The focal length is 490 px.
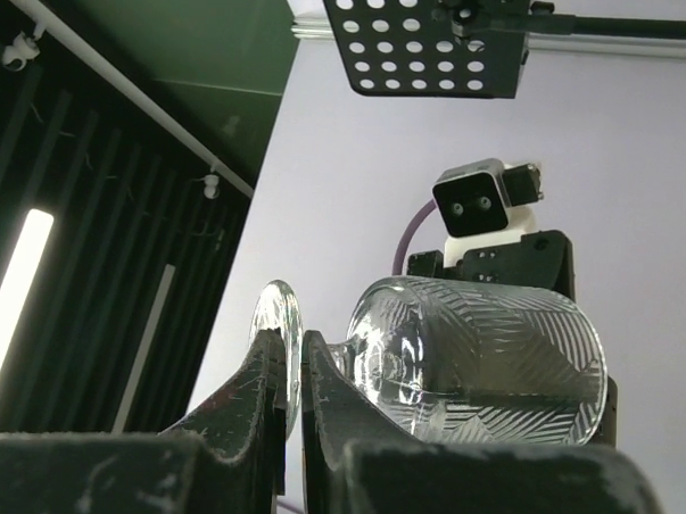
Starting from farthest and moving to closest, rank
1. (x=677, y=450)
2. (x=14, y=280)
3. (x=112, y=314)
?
(x=112, y=314) > (x=14, y=280) > (x=677, y=450)

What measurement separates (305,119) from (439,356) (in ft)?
3.21

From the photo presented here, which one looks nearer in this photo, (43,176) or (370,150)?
(370,150)

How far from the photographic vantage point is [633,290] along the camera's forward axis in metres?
0.85

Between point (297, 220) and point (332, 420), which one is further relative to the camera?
point (297, 220)

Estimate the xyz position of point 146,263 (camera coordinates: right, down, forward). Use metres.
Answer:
(-0.995, 0.031, 2.413)

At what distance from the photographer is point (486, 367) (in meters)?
0.15

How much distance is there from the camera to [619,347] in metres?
0.84

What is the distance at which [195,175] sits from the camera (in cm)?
264.2

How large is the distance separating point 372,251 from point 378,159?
0.625 feet

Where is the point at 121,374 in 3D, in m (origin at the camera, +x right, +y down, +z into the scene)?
(-1.158, 0.613, 2.467)

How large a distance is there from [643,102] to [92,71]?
1.78 meters

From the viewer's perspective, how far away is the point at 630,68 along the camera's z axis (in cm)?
92.5

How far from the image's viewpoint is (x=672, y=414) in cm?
80.3

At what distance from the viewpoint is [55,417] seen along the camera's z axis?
2108 mm

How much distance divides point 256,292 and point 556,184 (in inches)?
24.00

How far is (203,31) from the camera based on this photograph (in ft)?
5.06

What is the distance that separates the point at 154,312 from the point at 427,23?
227.4 cm

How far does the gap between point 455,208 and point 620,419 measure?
68.9cm

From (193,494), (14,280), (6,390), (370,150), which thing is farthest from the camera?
(6,390)

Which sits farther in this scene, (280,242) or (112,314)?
(112,314)

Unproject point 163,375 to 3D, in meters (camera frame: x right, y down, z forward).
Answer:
(-1.054, 0.695, 2.790)

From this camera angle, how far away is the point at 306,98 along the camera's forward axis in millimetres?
1077
